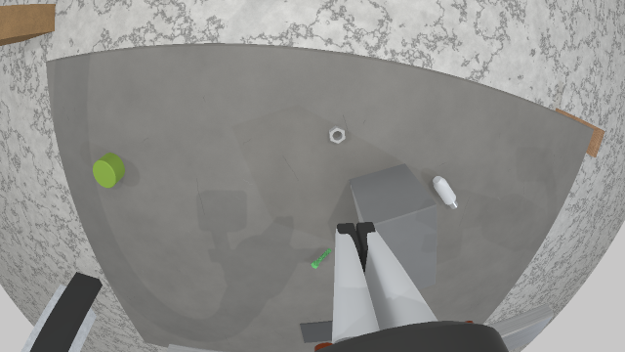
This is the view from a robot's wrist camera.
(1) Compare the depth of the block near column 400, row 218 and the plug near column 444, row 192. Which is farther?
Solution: The plug
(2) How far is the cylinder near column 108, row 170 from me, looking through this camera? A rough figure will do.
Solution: Approx. 0.22 metres
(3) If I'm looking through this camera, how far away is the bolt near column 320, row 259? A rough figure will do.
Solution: Approx. 0.30 metres
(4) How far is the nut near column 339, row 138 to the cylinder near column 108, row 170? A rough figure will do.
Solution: Approx. 0.23 metres
